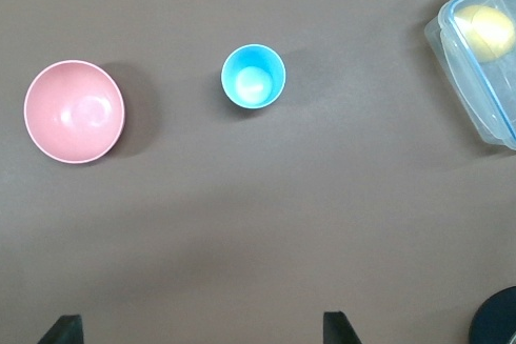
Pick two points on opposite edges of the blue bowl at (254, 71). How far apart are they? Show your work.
Actual span ~ 8.2 cm
Edges: (230, 99), (276, 53)
Apparent span = sqrt((276 - 230)**2 + (99 - 53)**2) = 65 px
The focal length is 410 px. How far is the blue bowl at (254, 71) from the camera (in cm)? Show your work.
Depth = focal length * actual span / apparent span = 410 * 8.2 / 65 = 51.7 cm
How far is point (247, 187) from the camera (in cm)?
57.5
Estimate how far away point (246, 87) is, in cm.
55.7
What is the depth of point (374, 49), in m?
0.553
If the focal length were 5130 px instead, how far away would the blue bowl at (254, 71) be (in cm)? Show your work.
Depth = focal length * actual span / apparent span = 5130 * 8.2 / 65 = 647.2 cm
